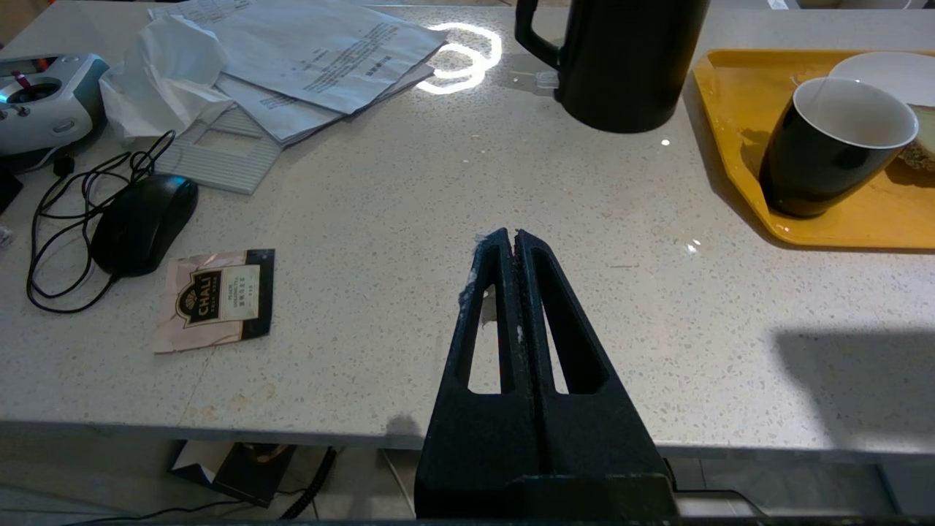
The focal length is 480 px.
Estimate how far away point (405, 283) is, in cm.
41.4
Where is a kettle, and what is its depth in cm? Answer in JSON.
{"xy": [621, 61], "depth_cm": 46.7}
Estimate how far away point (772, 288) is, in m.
0.410
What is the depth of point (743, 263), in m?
0.425
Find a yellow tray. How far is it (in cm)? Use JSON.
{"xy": [748, 79], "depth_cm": 57.3}
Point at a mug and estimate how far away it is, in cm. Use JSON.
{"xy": [829, 155], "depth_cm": 37.9}
